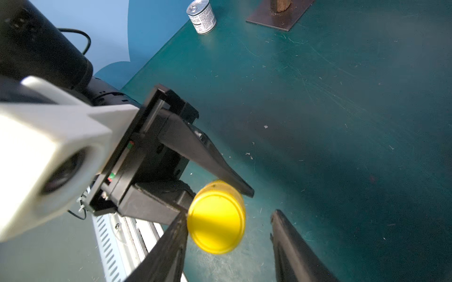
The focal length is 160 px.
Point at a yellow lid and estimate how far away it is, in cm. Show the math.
Position in the image: (216, 217)
Endpoints: (191, 203), (243, 233)
Size in pixels = √((243 - 191)² + (233 - 203)²) = 60 px
True size ≈ 3.2 cm
Distance = focal length × true size / size in pixels = 160 × 3.2 / 60 = 8.5 cm
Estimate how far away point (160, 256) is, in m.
0.064
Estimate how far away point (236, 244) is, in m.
0.085
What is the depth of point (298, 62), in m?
0.343
